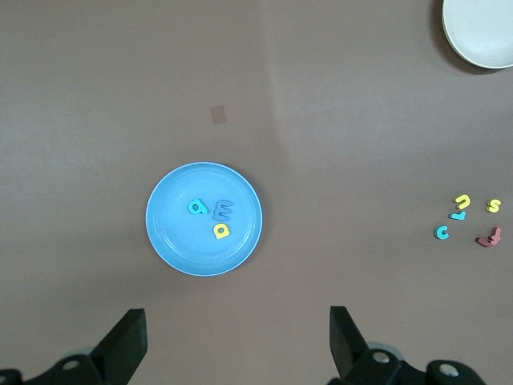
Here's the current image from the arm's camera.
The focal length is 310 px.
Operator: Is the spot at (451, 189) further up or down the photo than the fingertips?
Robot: up
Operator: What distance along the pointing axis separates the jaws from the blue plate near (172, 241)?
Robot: 381mm
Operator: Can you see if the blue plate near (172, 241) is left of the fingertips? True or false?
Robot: true
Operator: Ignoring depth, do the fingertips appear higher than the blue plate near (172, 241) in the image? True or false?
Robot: false
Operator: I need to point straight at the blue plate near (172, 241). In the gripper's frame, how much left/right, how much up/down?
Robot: 143mm left, 51mm down
